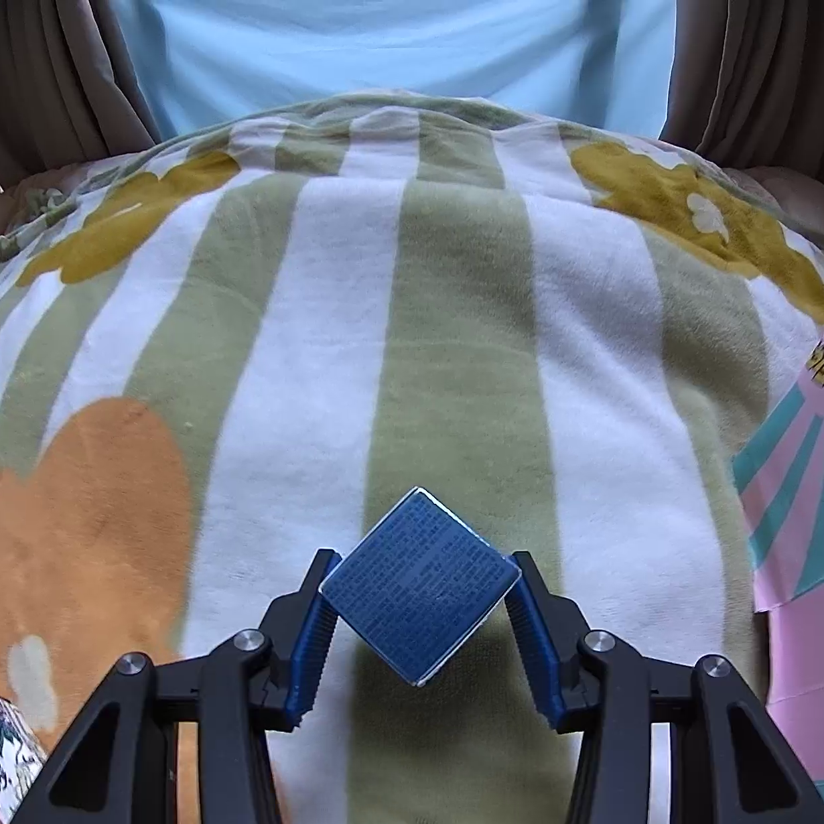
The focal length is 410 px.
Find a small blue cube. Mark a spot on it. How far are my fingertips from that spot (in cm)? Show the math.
Where the fingertips would meet: at (423, 568), depth ≈ 12.9 cm
Small blue cube: at (421, 581), depth ≈ 9.3 cm
Forward = object depth − fingertip depth = 9.3 − 12.9 = -3.6 cm
Right of the fingertips ≈ -0.1 cm
Down from the fingertips ≈ -0.7 cm
Total distance = √(forward² + right² + down²) = √((-3.6)² + (-0.1)² + (-0.7)²) = 3.7 cm
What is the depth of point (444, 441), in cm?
16.3
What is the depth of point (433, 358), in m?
0.181
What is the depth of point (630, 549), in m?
0.137
